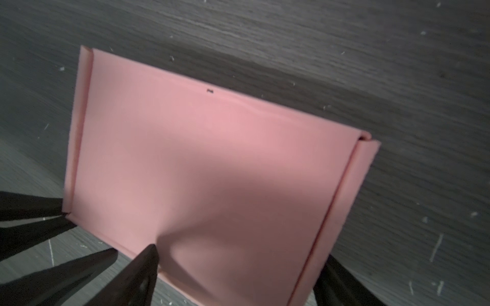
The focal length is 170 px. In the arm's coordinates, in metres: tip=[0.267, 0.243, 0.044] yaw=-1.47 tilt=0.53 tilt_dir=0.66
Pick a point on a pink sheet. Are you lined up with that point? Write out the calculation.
Pink sheet: at (205, 171)
Going straight down, the gripper lands at: (232, 252)
Error right in the image ≈ -0.010 m
Error up in the image ≈ 0.043 m
Image right, in the arm's axes = (cos(yaw), sin(yaw)) = (cos(-1.47), sin(-1.47)) = (0.101, -0.995)
Image up, in the arm's axes = (-sin(yaw), cos(yaw)) = (0.995, 0.101)
Move = error right × image right + error up × image up = -0.010 × (0.101, -0.995) + 0.043 × (0.995, 0.101) = (0.042, 0.014) m
Goal = tip + move = (0.267, 0.243) + (0.042, 0.014) = (0.309, 0.257) m
Length of the move = √(0.042² + 0.014²) = 0.044 m
Lined up (within 0.02 m)? 0.044 ≥ 0.02, so no
